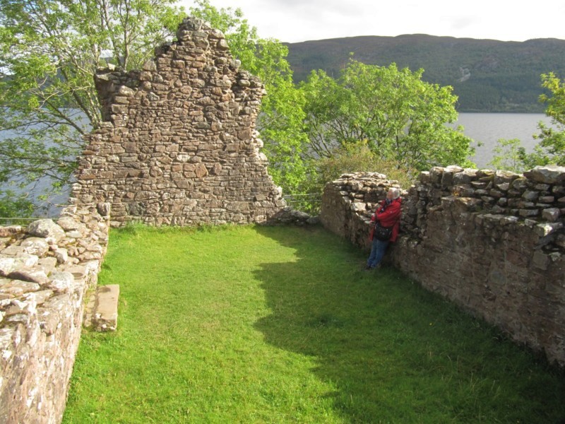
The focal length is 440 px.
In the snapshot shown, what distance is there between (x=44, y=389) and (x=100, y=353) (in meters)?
1.99

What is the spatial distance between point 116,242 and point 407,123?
22.9 m

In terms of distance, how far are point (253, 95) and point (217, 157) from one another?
2.10 meters

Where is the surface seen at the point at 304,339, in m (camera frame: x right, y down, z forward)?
(0.32, 1.92, 6.60)

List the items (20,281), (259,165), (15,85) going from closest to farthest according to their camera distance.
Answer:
(20,281) < (259,165) < (15,85)

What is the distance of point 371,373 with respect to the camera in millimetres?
5734

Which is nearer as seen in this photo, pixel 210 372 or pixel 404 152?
pixel 210 372

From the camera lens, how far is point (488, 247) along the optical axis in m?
6.75

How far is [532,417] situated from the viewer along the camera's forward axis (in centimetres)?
481

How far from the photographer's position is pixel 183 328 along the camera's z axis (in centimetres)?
685

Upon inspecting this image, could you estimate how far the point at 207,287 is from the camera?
8578 millimetres

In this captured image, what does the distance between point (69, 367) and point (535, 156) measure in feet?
88.7

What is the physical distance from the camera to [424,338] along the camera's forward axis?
21.5 ft

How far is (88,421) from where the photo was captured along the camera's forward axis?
183 inches

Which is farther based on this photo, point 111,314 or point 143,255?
point 143,255

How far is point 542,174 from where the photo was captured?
6.13 metres

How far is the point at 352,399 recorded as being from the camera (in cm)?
517

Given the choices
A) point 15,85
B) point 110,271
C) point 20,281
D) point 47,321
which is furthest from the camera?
point 15,85

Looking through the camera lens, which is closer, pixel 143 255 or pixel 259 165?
pixel 143 255

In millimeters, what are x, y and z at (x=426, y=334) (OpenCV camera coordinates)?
(2196, 1872, 6684)

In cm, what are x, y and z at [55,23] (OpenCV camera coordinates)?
(-994, -824, 1916)

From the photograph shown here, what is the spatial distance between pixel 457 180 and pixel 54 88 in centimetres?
1721

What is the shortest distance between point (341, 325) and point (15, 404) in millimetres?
4830
